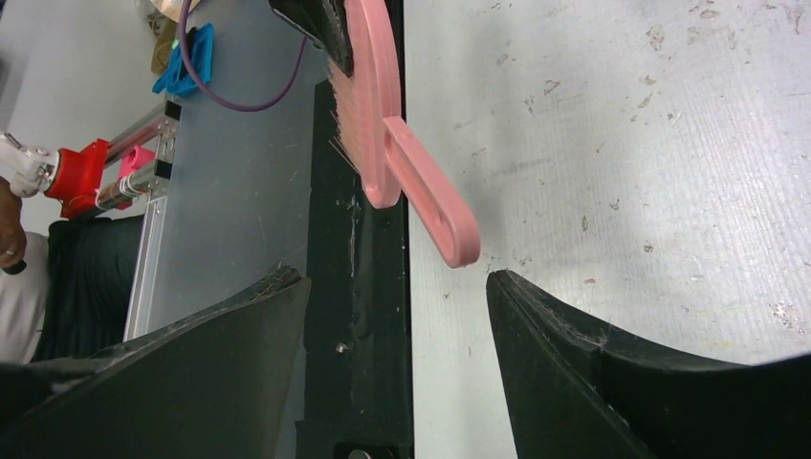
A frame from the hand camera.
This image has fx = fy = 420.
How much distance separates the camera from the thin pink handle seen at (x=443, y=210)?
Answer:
Approximately 14 cm.
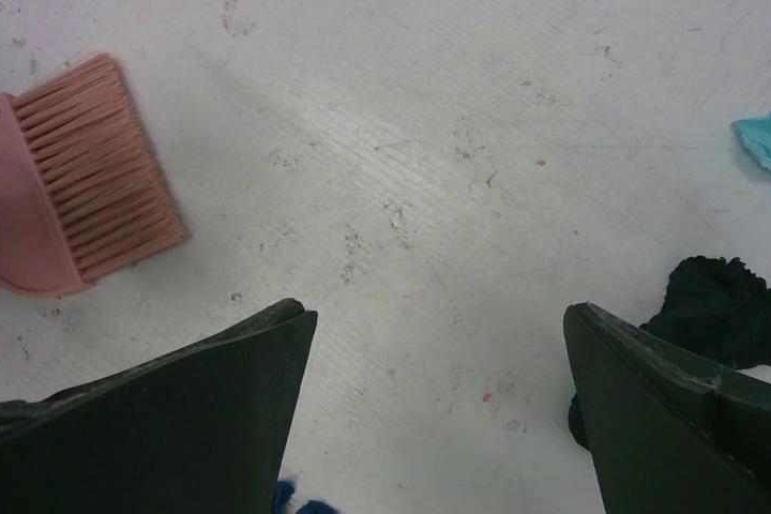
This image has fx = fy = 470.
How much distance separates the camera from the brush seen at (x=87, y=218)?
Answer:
Approximately 26 cm.
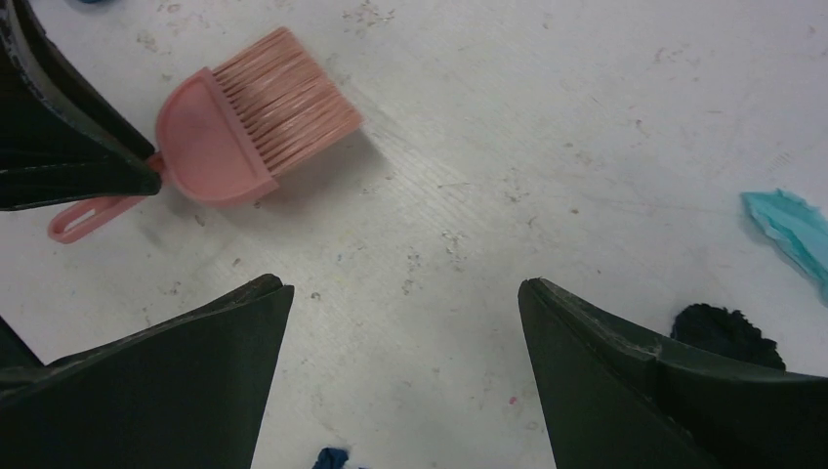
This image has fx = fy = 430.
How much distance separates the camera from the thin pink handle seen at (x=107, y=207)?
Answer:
Approximately 25 cm.
